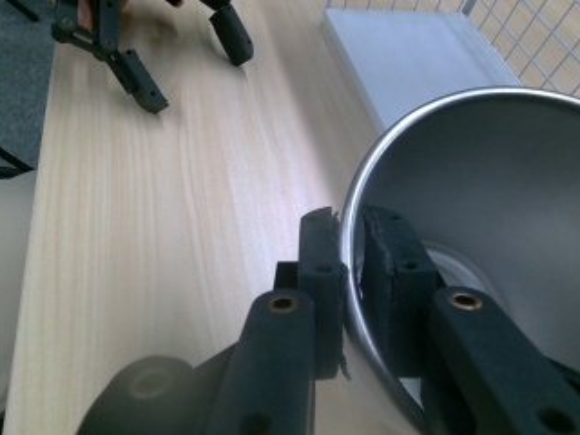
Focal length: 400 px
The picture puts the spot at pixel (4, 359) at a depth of 289 millimeters.
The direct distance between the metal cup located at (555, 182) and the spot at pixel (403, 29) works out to 262 millimeters.
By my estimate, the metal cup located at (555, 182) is 147 millimeters from the camera.
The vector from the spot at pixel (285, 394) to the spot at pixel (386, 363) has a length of 32 millimeters.
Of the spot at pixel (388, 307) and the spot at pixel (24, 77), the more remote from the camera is the spot at pixel (24, 77).
